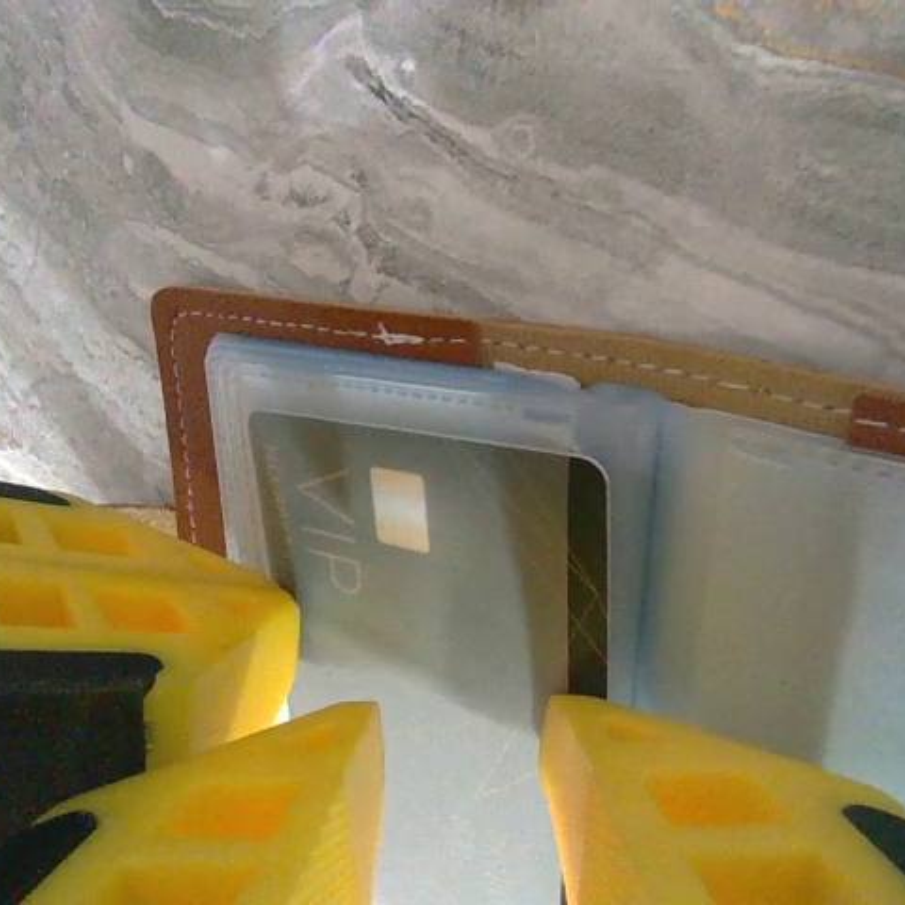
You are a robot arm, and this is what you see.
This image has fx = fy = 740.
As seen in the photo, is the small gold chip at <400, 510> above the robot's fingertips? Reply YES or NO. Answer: YES
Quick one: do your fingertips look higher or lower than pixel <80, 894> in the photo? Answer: higher
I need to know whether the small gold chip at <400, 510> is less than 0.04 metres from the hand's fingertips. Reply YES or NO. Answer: YES
